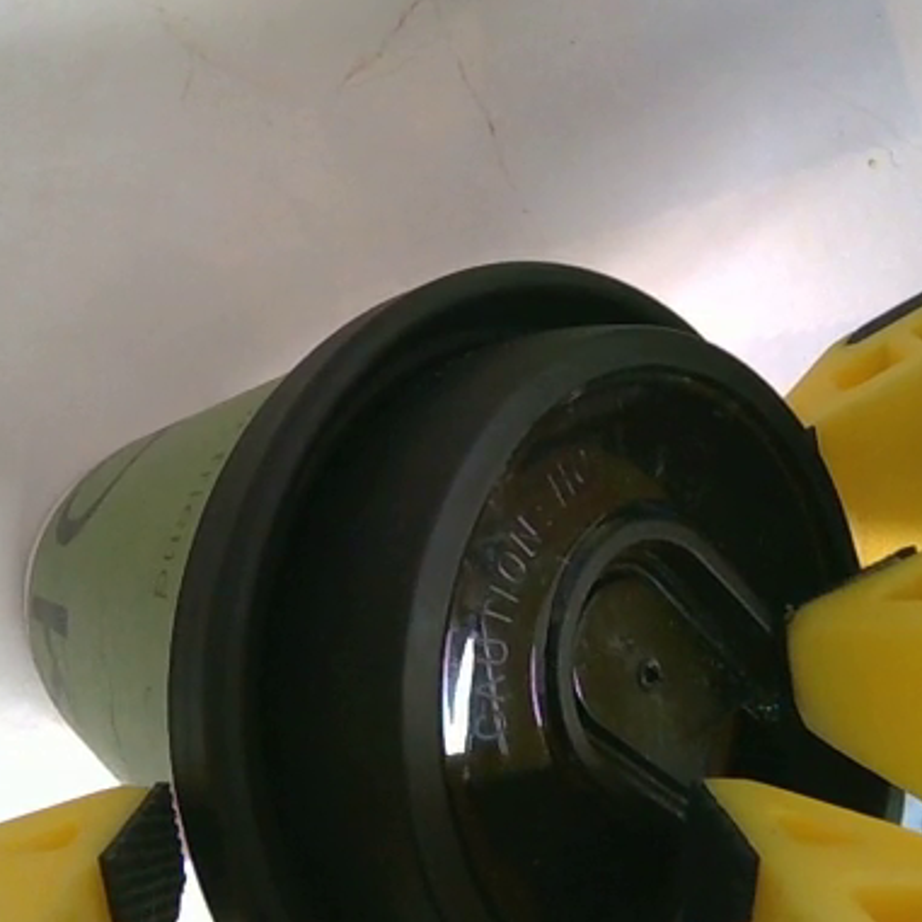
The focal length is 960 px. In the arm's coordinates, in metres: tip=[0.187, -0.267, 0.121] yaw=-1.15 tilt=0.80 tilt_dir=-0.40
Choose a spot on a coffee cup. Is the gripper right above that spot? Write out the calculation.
Coffee cup: at (117, 601)
Where the gripper would land: (423, 831)
Offset right in the image: about -0.017 m
Offset up in the image: about 0.022 m
Image right, in the arm's axes = (cos(yaw), sin(yaw)) = (cos(-1.15), sin(-1.15)) = (0.408, -0.913)
Image up, in the arm's axes = (-sin(yaw), cos(yaw)) = (0.913, 0.408)
Move = offset right * image right + offset up * image up = -0.017 * (0.408, -0.913) + 0.022 * (0.913, 0.408) = (0.013, 0.024) m
Goal = tip + move = (0.187, -0.267) + (0.013, 0.024) = (0.200, -0.243) m
Length of the move = sqrt(0.013^2 + 0.024^2) = 0.027 m
Lined up (within 0.02 m)? 0.027 >= 0.02, so no
